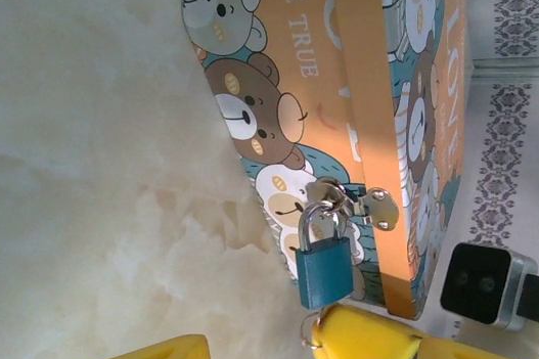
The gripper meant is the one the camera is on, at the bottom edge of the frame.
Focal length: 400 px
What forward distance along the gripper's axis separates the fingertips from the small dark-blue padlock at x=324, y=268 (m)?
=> 0.066 metres
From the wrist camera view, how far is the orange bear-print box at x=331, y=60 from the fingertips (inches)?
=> 3.4 inches
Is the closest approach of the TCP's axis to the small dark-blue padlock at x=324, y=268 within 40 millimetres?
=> yes
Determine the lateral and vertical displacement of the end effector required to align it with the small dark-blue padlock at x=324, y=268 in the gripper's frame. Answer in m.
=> right by 0.004 metres, then down by 0.020 metres
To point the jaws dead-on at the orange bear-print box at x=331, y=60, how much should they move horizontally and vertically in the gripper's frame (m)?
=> right by 0.005 metres, then up by 0.059 metres
